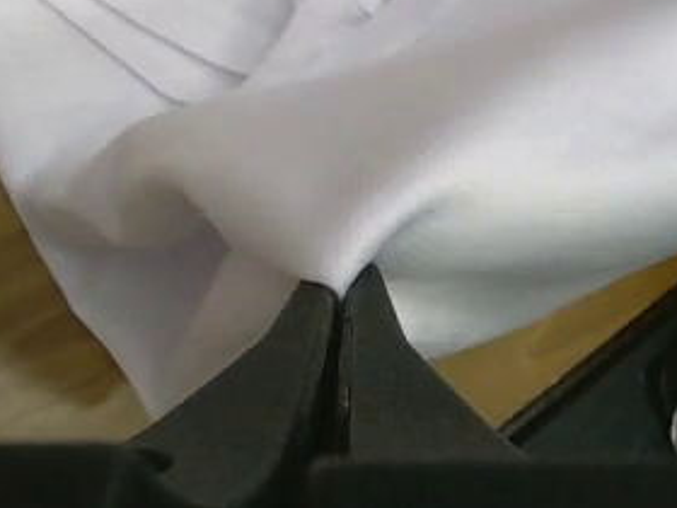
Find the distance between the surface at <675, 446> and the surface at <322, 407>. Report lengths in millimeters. About 385 mm, straight-line.
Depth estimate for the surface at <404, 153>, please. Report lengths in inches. The surface at <404, 153> sits about 5.8 in away.
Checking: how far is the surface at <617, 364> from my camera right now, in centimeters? It's roughly 42.6 cm from the lens.
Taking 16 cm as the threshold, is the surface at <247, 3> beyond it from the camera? yes
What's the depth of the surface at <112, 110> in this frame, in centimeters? Depth: 27.1 cm.
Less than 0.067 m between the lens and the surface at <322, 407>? no
